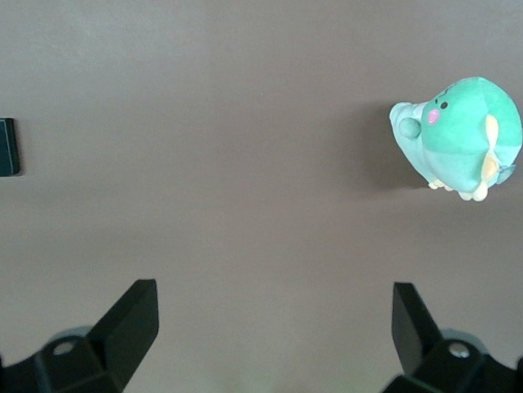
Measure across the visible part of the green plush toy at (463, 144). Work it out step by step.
Actual size ~ 12.3 cm
Endpoints: (443, 90), (483, 197)
Apparent size = sqrt((483 - 443)**2 + (197 - 90)**2) = 114 px
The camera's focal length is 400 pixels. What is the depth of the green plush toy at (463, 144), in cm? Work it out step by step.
Distance from the camera = focal length * actual size / apparent size = 400 * 12.3 / 114 = 43.2 cm
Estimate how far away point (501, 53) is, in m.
0.565
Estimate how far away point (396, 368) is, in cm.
65.4
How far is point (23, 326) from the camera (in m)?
0.629
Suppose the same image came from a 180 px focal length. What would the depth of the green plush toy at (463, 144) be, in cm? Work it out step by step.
Distance from the camera = focal length * actual size / apparent size = 180 * 12.3 / 114 = 19.4 cm
